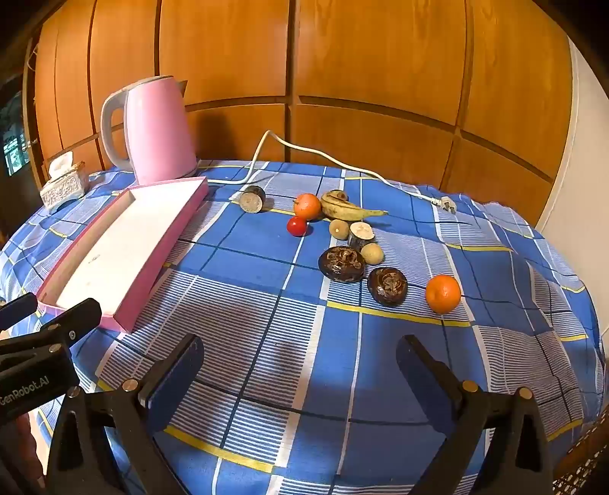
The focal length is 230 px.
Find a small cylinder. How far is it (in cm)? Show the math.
Location: (360, 232)
Edges: (350, 224), (366, 244)
Apparent size = sqrt((366 - 350)^2 + (244 - 224)^2) = 26 px
Actual size: about 3.2 cm
Distance = focal length * actual size / apparent size = 230 * 3.2 / 26 = 28.3 cm
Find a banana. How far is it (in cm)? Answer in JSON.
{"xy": [335, 205], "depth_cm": 29.9}
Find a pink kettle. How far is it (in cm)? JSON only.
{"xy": [157, 134], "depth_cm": 33.6}
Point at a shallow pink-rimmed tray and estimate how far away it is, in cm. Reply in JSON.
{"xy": [113, 263], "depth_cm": 24.1}
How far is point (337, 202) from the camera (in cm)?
30.0
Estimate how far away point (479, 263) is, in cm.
28.3
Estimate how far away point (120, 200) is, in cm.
34.3
